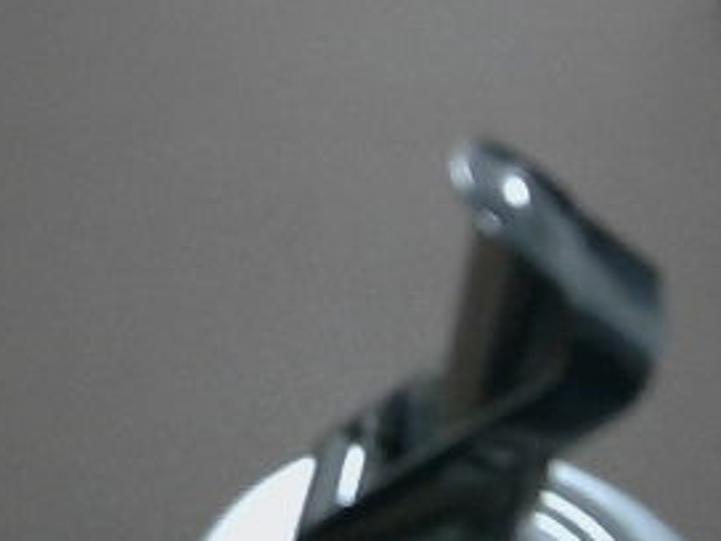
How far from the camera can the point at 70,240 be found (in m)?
0.391

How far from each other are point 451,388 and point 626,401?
2.5 cm

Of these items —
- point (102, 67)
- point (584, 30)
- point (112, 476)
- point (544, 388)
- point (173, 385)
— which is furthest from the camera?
point (584, 30)

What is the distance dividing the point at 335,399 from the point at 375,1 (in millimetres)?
239

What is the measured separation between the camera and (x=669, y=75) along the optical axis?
0.508m

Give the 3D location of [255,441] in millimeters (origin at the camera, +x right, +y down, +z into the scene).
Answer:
(-29, 47, 334)

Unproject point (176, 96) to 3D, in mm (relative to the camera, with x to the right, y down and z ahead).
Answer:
(-69, -65, 460)

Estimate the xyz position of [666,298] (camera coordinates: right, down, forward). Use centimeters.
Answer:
(9.8, 0.9, 40.1)

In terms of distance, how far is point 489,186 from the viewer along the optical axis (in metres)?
0.138

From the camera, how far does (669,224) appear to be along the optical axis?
1.416 feet

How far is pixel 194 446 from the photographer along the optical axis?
1.083 ft

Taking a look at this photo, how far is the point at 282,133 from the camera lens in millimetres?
449

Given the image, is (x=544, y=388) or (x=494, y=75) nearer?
(x=544, y=388)

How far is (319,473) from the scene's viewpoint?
0.570ft

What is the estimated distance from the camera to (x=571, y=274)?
0.423 ft

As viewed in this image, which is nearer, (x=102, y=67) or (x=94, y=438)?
(x=94, y=438)

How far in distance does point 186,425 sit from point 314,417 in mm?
36

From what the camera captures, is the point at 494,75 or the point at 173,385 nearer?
the point at 173,385

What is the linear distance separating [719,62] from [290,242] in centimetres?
22.3

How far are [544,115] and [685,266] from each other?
0.303 ft

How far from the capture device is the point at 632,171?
45.4cm

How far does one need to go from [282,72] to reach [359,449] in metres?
0.330

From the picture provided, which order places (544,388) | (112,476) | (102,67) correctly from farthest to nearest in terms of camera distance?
(102,67) → (112,476) → (544,388)
